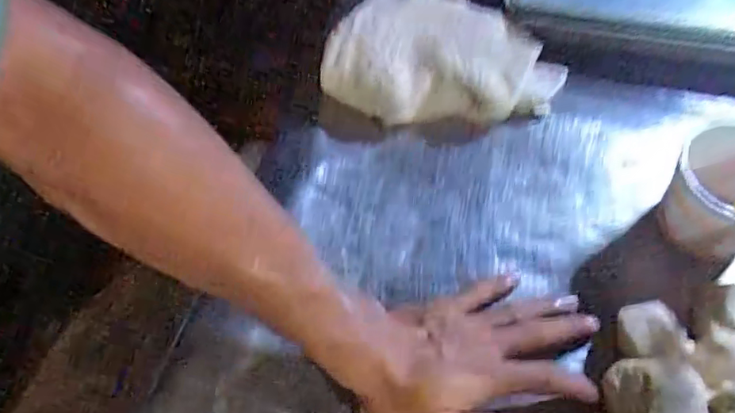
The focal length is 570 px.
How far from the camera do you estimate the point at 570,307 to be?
428 millimetres

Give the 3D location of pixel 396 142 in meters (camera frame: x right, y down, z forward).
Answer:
(0.027, -0.060, 0.538)

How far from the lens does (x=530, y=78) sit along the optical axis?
1.766ft

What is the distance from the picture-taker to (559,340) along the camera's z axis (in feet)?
1.34

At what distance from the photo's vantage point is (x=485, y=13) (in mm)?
571

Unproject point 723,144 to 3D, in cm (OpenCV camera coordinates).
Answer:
(27.8, -4.8, 44.5)

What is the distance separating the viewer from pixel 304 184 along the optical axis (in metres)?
0.52

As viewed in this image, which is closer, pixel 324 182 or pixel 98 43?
pixel 98 43

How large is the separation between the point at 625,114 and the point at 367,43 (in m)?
0.26

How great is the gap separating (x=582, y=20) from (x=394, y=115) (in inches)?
8.05

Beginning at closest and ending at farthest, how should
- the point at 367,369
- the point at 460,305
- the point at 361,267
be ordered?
the point at 367,369, the point at 460,305, the point at 361,267

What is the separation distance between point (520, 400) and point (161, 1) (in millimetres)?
429

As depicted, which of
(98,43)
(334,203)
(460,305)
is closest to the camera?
(98,43)

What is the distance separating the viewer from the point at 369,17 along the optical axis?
0.57m

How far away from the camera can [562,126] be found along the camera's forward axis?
53.2 cm

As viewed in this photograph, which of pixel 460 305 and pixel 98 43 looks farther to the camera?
pixel 460 305

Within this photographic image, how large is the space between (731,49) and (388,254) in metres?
0.38

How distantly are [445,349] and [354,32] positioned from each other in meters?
0.34

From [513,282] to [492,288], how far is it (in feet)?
0.07

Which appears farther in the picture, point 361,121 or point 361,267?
point 361,121

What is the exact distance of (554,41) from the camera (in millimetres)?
557

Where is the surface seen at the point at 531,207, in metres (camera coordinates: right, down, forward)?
(0.145, 0.001, 0.503)

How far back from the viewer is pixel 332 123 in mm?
553
